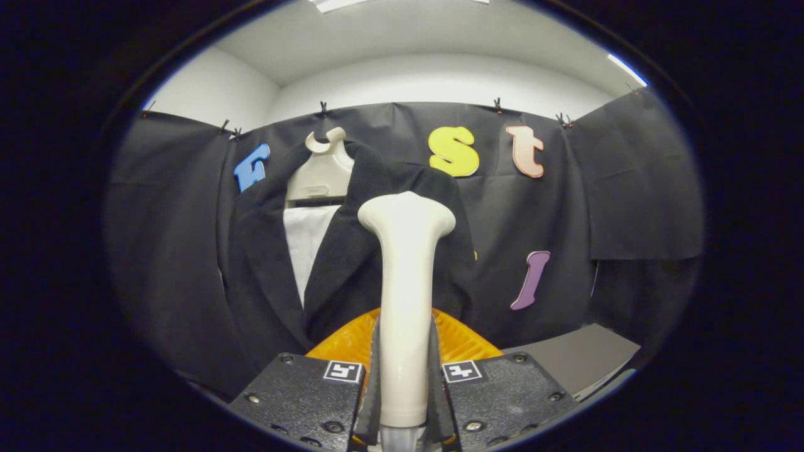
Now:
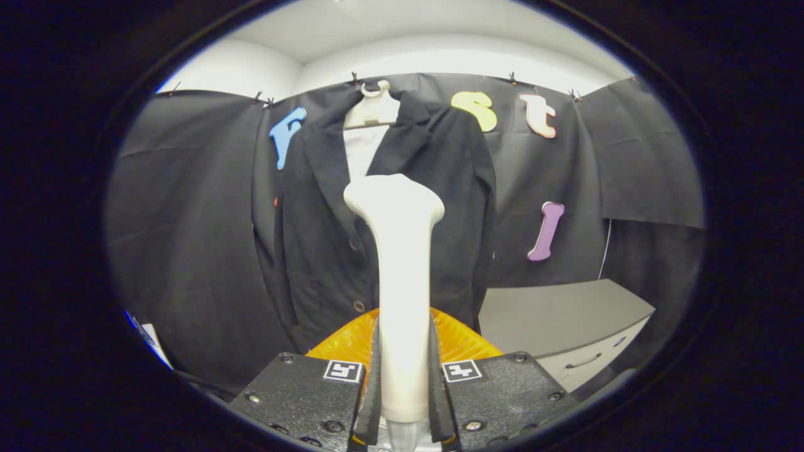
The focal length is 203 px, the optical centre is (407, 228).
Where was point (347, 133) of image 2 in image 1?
[288, 212]
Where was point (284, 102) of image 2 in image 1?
[250, 134]
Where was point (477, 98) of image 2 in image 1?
[458, 134]
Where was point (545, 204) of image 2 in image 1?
[530, 255]
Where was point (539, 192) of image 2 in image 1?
[524, 243]
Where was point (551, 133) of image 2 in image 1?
[539, 171]
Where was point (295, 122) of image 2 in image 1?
[258, 161]
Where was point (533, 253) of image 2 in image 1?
[516, 303]
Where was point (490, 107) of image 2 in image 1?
[471, 144]
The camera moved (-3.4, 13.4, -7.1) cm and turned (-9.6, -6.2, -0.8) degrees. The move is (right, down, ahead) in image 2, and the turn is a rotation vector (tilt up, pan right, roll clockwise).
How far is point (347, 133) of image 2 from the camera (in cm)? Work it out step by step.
Match in image 1: (288, 212)
Lens distortion: too large to triangulate
Estimated depth: about 33.6 cm
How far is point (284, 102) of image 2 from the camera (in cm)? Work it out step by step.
Match in image 1: (250, 134)
Lens distortion: too large to triangulate
Estimated depth: about 74.9 cm
